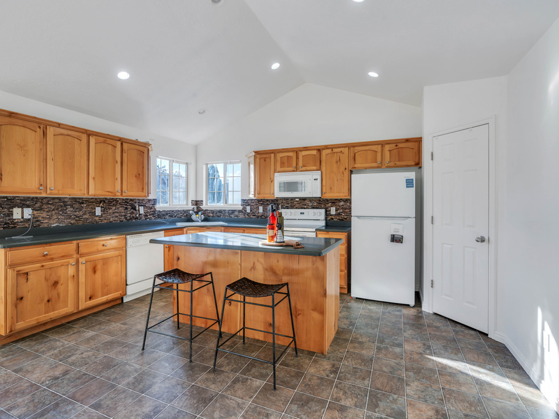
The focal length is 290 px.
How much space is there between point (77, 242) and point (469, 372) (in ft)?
12.4

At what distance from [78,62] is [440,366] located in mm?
4230

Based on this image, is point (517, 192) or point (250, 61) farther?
point (250, 61)

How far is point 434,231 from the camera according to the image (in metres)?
3.29

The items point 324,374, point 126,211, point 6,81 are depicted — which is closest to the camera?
point 324,374

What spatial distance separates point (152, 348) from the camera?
2467 mm

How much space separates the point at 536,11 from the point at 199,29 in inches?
108

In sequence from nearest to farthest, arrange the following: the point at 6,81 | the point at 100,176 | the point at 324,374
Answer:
1. the point at 324,374
2. the point at 6,81
3. the point at 100,176

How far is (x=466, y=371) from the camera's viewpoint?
219 cm

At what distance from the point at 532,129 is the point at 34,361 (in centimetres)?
427

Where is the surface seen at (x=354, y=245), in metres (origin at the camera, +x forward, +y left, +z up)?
(3.92, -1.02, -0.49)

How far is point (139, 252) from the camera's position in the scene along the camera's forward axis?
3.77 m

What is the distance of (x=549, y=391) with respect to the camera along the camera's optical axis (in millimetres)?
1871

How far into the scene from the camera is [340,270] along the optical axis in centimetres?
406

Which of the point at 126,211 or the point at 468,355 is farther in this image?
the point at 126,211

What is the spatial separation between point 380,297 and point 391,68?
9.10 ft

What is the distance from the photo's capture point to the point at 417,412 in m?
1.74

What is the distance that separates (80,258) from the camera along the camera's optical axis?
3.03 metres

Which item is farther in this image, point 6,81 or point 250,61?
point 250,61

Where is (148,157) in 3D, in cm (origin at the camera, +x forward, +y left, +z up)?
(429, 200, 78)

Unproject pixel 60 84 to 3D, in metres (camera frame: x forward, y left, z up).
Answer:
(2.98, 2.34, 1.33)

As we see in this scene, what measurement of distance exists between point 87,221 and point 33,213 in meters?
0.63

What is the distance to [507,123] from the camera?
103 inches
